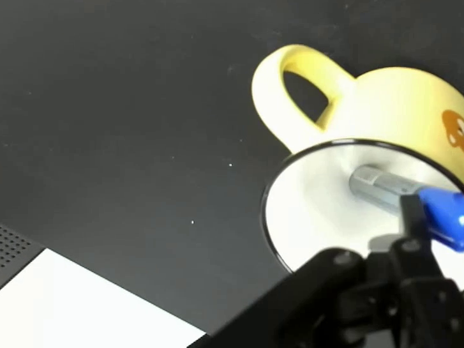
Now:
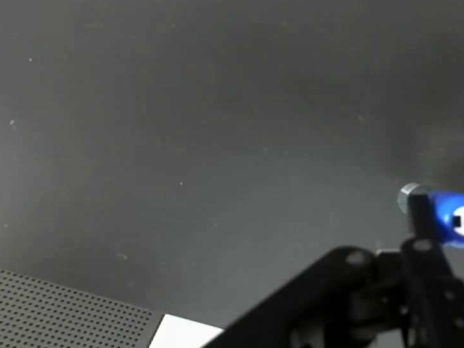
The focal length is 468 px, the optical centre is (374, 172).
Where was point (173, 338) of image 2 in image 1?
[49, 272]
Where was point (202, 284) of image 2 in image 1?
[26, 172]
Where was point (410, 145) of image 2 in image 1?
[246, 22]
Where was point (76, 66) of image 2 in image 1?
out of view
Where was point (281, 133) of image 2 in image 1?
out of view
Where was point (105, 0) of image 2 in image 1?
out of view
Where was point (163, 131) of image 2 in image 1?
out of view
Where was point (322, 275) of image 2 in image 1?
on the gripper
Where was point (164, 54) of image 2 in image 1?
out of view
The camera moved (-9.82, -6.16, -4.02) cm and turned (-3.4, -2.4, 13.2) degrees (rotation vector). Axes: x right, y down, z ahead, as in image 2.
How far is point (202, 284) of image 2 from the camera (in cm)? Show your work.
Match in image 1: (26, 172)
Lens distortion: small
With the camera's turn undone = (26, 172) rotated by (3.4, 2.4, -13.2) degrees = (62, 220)
Disparity in x = 62 - 202 = -140 px
Pixels from centre = 62 - 374 = -312 px
Depth = (focal length * move right - pixels from centre * move ahead) / disparity = (468 * (-9.82) - (-312) * (-4.02)) / (-140) = (-4595.76 - 1254.24) / (-140) = -5850 / (-140) = 41.8 cm
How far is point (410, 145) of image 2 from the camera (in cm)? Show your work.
Match in image 1: (246, 22)
Lens distortion: small
With the camera's turn undone = (246, 22) rotated by (3.4, 2.4, -13.2) degrees = (230, 25)
Disparity in x = 230 - 410 = -180 px
Pixels from centre = 230 - 374 = -144 px
Depth = (focal length * move right - pixels from centre * move ahead) / disparity = (468 * (-9.82) - (-144) * (-4.02)) / (-180) = (-4595.76 - 578.88) / (-180) = -5174.64 / (-180) = 28.7 cm
